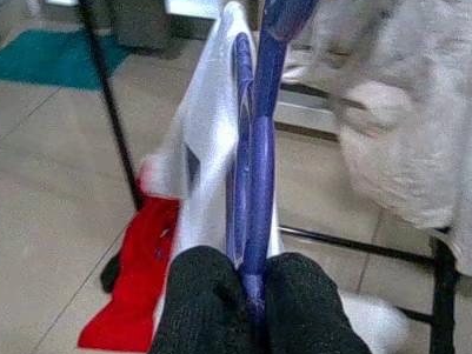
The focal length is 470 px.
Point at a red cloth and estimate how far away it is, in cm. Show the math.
Location: (123, 327)
Edges: (112, 349), (147, 196)
Size in pixels = √((147 − 112)² + (349 − 196)²) = 157 px
Actual size ≈ 31.6 cm
Distance = focal length × actual size / size in pixels = 470 × 31.6 / 157 = 94.6 cm
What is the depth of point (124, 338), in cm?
87.7
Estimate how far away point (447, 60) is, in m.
0.46
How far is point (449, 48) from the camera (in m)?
0.45
